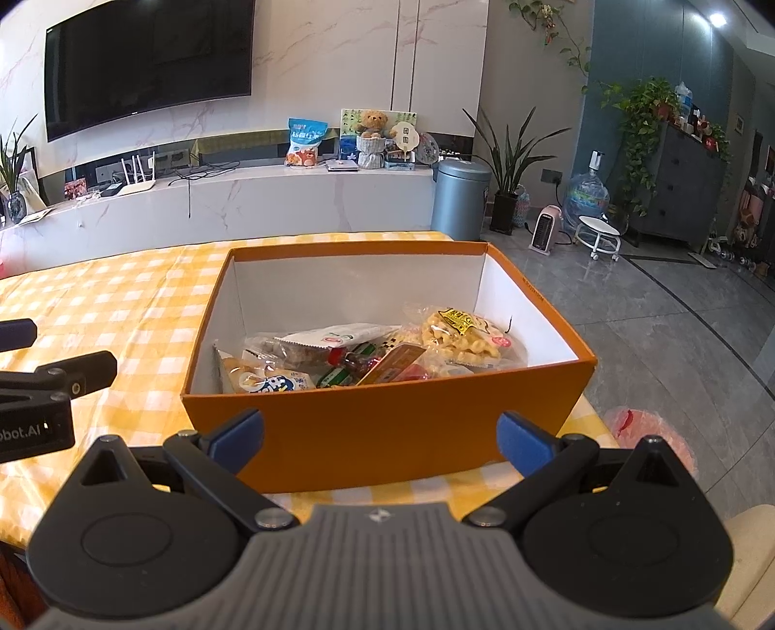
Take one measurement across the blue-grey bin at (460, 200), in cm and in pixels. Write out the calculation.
Actual size ≈ 22.8 cm
Opposite edges: (434, 196), (485, 204)
Size in pixels = √((485 - 434)² + (204 - 196)²) = 52 px
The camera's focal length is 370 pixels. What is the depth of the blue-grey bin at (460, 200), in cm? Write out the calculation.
Distance from the camera = focal length × actual size / size in pixels = 370 × 22.8 / 52 = 162.2 cm
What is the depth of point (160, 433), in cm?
28.4
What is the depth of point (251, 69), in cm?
124.7
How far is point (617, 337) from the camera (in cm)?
117.9
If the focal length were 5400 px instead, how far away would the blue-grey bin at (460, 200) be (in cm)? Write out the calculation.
Distance from the camera = focal length × actual size / size in pixels = 5400 × 22.8 / 52 = 2367.7 cm
